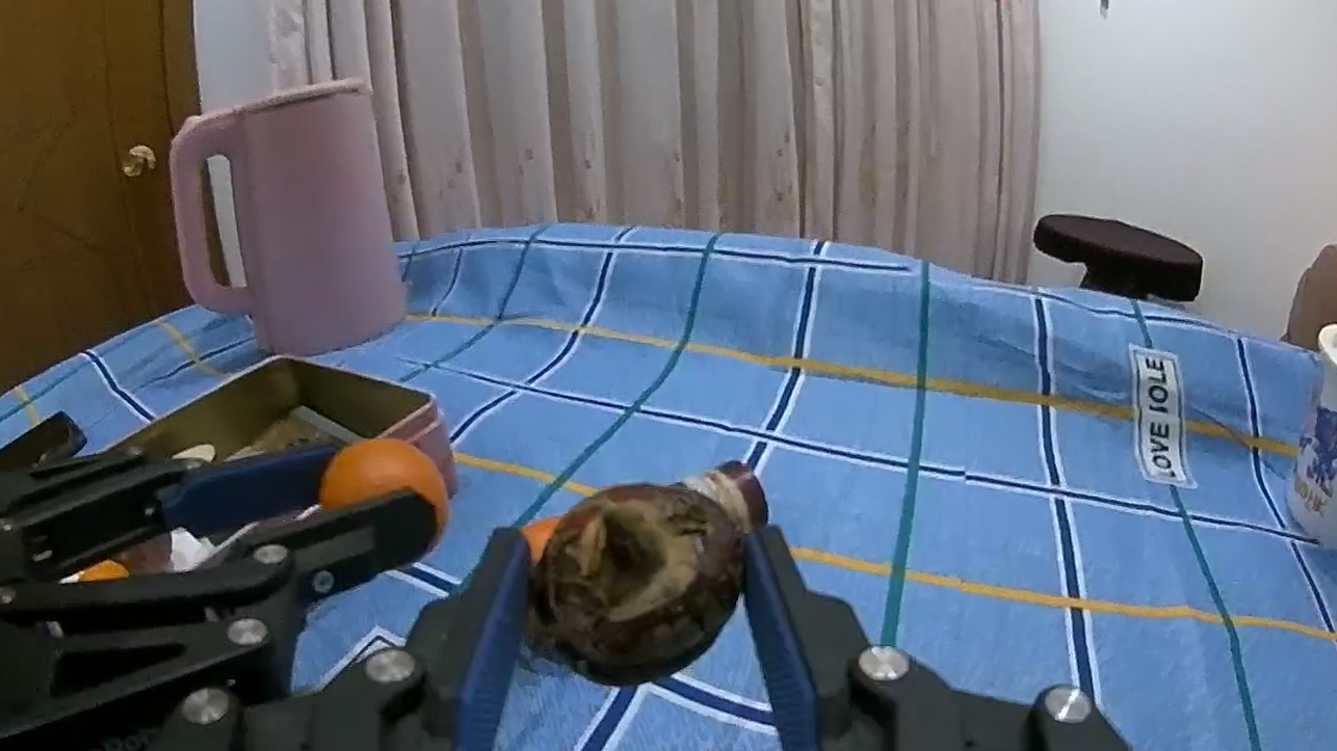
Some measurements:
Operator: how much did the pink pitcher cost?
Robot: can't tell from the photo
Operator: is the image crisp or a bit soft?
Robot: a bit soft and grainy
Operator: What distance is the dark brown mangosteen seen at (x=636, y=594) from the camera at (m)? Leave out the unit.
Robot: 0.104
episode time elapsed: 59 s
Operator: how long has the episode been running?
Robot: The episode has been running for 59 s.
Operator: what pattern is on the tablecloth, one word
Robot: plaid
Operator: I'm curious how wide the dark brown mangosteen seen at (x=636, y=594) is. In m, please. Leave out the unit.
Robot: 0.036
